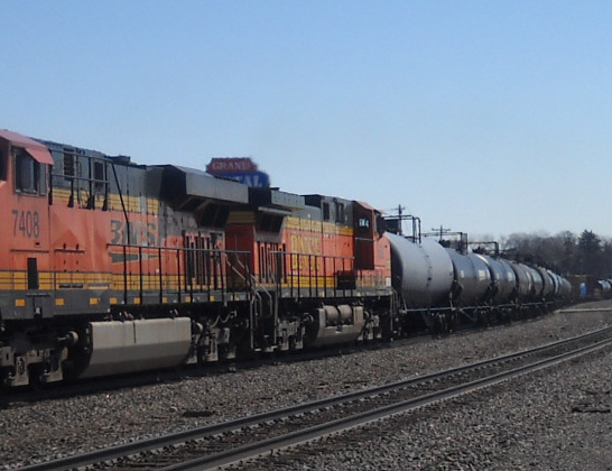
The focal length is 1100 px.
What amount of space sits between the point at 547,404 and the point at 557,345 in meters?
15.9

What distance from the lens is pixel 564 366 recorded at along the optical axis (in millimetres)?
25796

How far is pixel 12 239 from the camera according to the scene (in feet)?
54.8

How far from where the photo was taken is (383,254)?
35.2 metres

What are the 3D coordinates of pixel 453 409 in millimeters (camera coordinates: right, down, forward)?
(2285, 2699, 17017)

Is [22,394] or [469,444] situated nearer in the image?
[469,444]

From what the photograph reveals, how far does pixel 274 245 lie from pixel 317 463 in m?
15.3

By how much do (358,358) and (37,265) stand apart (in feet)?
40.3

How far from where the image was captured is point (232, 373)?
22.8 metres

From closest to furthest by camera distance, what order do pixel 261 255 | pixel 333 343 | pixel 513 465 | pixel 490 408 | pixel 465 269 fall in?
pixel 513 465 → pixel 490 408 → pixel 261 255 → pixel 333 343 → pixel 465 269

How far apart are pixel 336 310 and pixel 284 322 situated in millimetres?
3689

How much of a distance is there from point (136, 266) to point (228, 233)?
4.91 m

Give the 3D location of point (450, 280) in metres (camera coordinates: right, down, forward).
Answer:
(5.56, 1.75, 42.29)

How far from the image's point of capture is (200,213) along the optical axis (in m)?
24.0

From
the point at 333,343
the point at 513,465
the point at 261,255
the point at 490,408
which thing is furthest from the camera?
the point at 333,343

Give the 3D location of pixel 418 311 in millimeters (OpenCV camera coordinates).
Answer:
(4057, 2722, 39483)

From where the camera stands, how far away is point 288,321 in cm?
2767

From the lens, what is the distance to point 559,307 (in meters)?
78.3

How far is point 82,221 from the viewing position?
18.8m

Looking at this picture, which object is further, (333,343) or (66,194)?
(333,343)

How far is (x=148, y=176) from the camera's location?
864 inches

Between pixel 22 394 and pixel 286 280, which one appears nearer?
pixel 22 394

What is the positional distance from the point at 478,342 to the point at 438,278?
5.20 m
